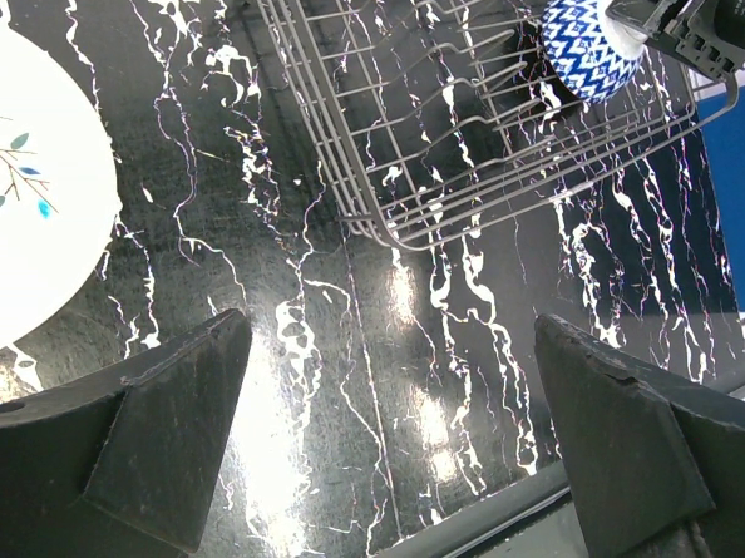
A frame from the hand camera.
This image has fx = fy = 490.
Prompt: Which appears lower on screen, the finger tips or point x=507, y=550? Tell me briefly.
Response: In the photo, point x=507, y=550 appears lower than the finger tips.

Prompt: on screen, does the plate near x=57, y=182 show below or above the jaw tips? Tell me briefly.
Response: In the photo, the plate near x=57, y=182 is above the jaw tips.

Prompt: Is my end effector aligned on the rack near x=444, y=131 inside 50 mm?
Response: no

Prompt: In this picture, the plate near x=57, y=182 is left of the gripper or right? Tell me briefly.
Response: It's left for the plate near x=57, y=182.

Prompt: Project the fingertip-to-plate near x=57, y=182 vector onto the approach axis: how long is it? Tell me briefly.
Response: About 139 mm.

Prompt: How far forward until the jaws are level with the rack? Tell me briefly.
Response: 288 mm forward.

